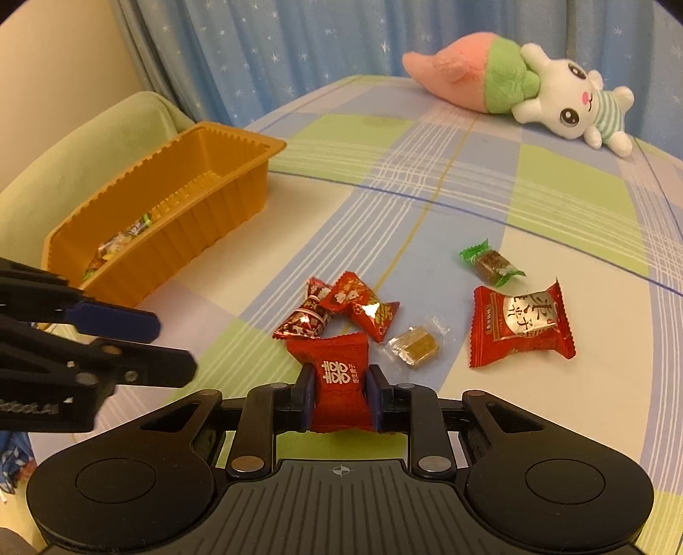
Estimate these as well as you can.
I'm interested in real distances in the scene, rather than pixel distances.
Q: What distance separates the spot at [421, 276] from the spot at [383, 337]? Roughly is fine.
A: About 6 centimeters.
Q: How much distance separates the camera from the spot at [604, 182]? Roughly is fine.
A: About 26 centimeters.
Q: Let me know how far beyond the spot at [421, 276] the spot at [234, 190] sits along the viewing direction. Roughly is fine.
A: About 4 centimeters.
